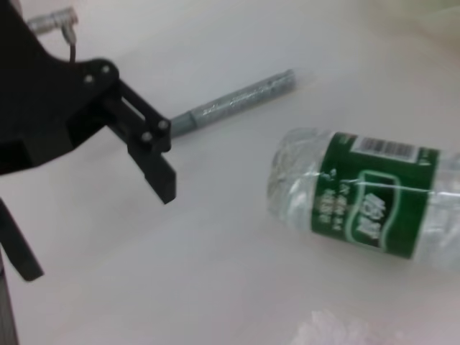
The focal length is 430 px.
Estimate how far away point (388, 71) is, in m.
0.318
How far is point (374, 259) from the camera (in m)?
0.254
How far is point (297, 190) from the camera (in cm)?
23.1
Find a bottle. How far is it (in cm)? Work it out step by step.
Location: (382, 195)
Opposite edges: (360, 245), (380, 139)
Apparent span = sqrt((380 - 360)**2 + (245 - 139)**2) = 108 px
Physical span ~ 5.6 cm
Distance from the camera = focal length * physical span / apparent span = 430 * 5.6 / 108 = 22.3 cm
